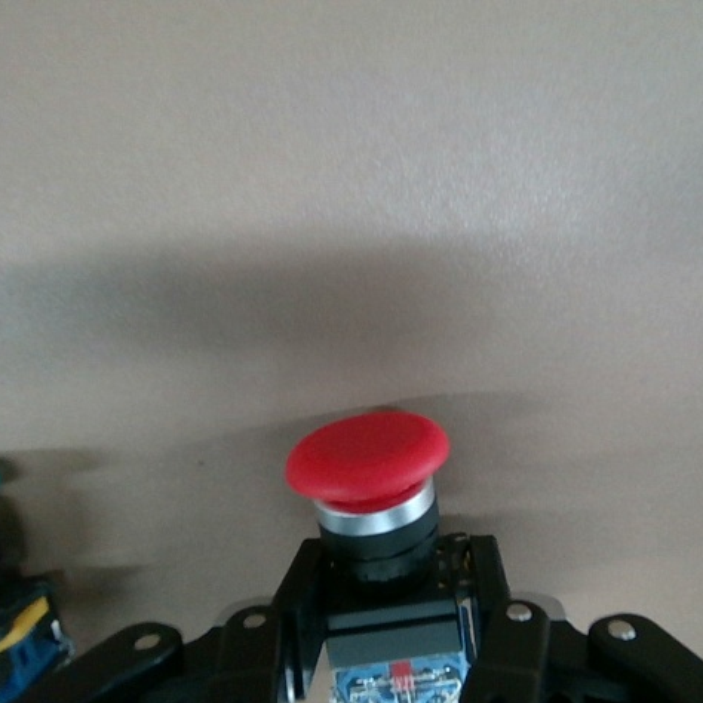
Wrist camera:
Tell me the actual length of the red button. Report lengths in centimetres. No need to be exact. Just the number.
4
